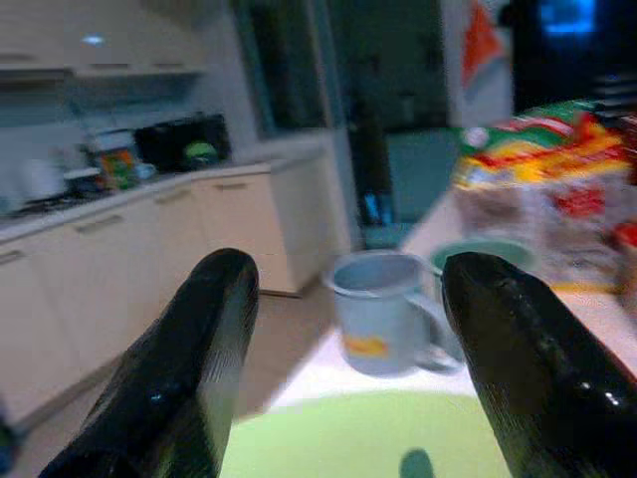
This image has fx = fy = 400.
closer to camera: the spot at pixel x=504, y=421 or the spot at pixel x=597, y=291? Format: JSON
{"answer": "spot at pixel x=504, y=421"}
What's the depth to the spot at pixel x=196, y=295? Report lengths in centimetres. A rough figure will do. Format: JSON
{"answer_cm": 7}
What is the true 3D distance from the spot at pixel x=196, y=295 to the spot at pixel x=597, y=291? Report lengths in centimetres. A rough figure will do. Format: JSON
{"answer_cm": 43}
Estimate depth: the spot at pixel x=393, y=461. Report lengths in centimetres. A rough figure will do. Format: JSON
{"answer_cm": 24}
